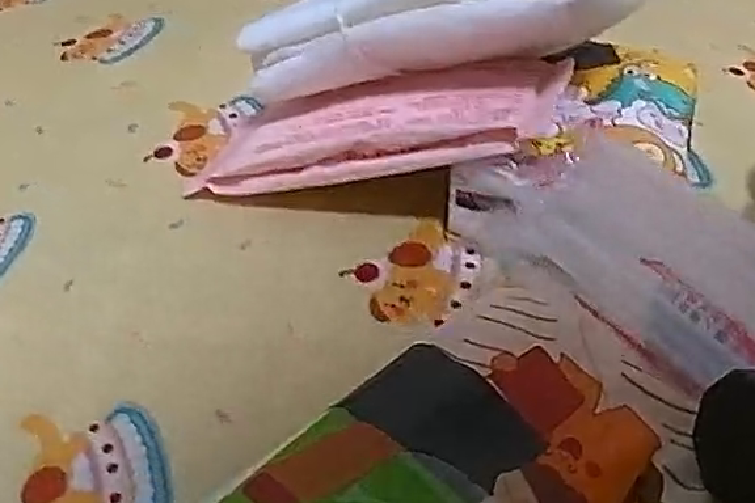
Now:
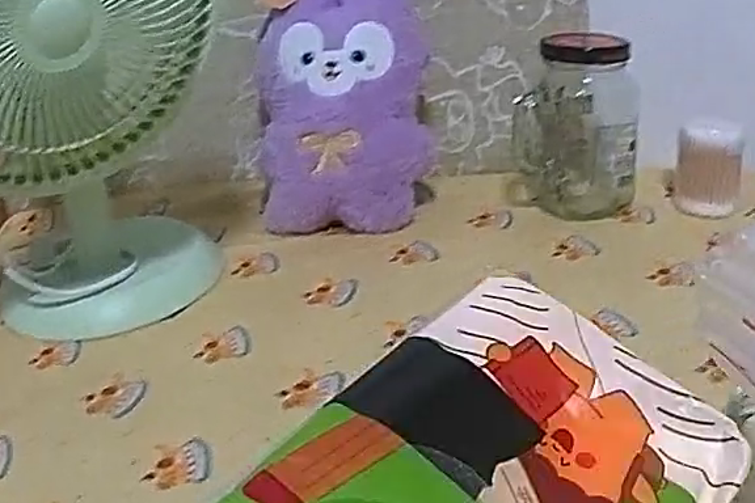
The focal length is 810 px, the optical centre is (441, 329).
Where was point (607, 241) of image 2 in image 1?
out of view
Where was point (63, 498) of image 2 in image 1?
[132, 10]
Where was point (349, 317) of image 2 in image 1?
out of view
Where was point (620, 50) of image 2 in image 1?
out of view
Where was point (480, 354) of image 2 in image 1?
moved
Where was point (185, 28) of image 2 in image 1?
out of view
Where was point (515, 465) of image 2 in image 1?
moved
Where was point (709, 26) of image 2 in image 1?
out of view
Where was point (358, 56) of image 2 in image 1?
out of view
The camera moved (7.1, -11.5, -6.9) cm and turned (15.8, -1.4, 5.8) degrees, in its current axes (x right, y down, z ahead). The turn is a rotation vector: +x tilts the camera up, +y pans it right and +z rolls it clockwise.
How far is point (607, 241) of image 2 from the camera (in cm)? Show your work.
Match in image 1: out of view, so can't triangulate
Estimated depth: about 60.4 cm
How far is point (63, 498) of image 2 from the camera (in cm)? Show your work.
Match in image 1: (132, 10)
Lens distortion: too large to triangulate
Estimated depth: about 36.8 cm
